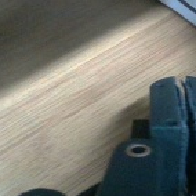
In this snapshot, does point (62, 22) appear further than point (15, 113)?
Yes

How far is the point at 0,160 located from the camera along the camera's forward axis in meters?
0.120

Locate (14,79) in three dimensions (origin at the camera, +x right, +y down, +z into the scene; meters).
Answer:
(-0.035, -0.008, 0.139)

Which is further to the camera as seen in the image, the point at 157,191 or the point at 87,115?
the point at 87,115

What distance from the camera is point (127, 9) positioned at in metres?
0.146

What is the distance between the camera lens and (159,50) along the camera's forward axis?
13.0 cm

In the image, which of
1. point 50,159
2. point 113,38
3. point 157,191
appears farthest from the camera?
point 113,38

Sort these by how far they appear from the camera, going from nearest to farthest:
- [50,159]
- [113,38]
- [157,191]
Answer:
[157,191]
[50,159]
[113,38]

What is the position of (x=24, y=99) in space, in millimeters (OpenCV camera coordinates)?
(-30, 1, 132)

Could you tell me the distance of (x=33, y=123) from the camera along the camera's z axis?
12.5cm

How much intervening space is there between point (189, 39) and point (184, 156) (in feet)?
0.234

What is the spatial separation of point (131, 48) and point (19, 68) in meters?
0.050

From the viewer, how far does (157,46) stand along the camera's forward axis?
0.429 ft

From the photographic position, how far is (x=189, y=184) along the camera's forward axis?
3.06 inches

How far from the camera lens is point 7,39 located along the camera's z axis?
5.98 inches

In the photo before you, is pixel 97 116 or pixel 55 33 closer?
pixel 97 116

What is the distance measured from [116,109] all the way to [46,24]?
6.1cm

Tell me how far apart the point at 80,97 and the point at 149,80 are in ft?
0.096

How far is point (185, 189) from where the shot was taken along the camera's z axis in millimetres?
79

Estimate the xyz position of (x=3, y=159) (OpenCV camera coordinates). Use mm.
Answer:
(-34, 23, 120)

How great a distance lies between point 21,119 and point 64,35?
0.147ft

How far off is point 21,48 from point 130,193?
4.20 inches

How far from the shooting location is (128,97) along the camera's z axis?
121mm
